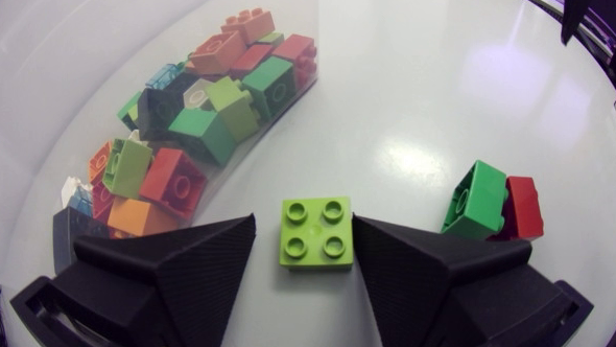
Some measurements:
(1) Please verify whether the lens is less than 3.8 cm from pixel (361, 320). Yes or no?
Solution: No
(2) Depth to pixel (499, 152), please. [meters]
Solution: 0.124 m
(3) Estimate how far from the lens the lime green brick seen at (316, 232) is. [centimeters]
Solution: 10.1 cm
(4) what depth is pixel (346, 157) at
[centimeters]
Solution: 14.0 cm
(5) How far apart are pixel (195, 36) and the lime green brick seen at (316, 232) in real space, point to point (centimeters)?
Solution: 9.6 cm
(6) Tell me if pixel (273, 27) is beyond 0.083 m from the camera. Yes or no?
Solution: Yes
